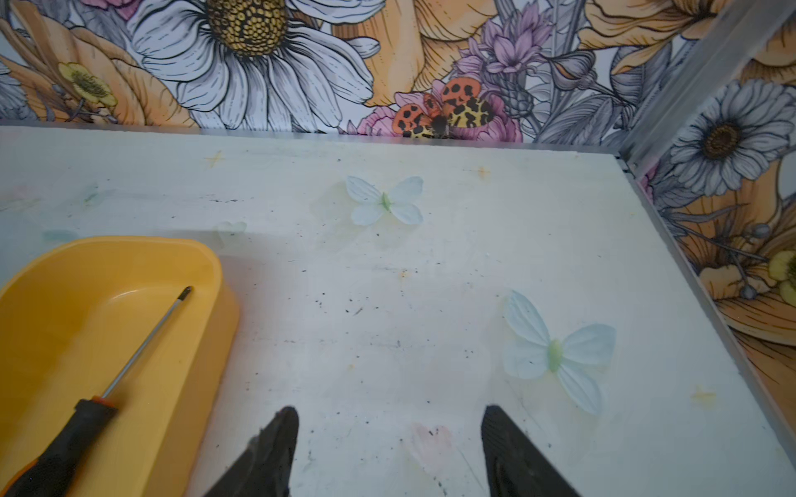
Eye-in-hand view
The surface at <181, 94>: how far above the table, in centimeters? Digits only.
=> 3.0
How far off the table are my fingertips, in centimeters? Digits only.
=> 15.0
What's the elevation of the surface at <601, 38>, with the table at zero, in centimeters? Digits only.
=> 11.7
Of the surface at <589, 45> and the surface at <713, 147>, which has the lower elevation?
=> surface at <713, 147>
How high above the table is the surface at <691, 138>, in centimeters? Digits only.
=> 3.7
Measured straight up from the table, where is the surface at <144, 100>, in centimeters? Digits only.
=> 1.9
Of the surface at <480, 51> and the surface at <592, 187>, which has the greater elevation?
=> surface at <480, 51>
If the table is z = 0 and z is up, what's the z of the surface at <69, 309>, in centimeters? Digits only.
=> 2.7
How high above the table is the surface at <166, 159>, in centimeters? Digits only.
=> 0.0
